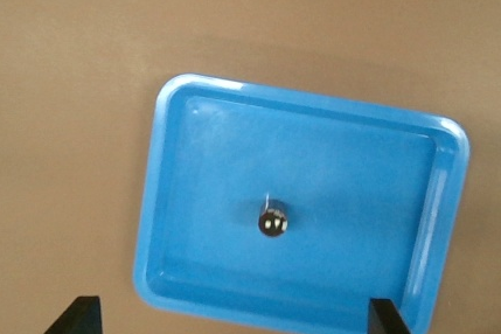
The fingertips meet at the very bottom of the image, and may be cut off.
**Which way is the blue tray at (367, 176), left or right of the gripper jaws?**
right

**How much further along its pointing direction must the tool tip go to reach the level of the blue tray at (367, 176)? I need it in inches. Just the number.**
13.7

